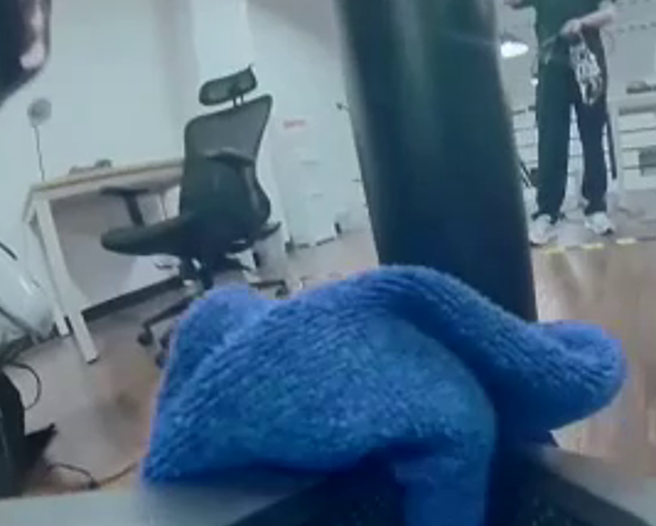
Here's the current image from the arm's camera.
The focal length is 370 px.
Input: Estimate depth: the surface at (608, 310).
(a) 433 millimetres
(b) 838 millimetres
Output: (b)
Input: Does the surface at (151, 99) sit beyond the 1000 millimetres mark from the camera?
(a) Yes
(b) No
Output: (a)
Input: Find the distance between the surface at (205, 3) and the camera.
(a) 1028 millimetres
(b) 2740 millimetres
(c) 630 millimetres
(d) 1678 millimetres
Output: (b)
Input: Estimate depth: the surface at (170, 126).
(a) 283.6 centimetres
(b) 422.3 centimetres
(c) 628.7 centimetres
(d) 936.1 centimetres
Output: (a)
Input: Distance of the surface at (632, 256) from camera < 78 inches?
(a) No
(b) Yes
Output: (b)
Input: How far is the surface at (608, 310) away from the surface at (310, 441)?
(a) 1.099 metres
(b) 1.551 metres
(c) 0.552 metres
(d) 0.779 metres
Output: (a)
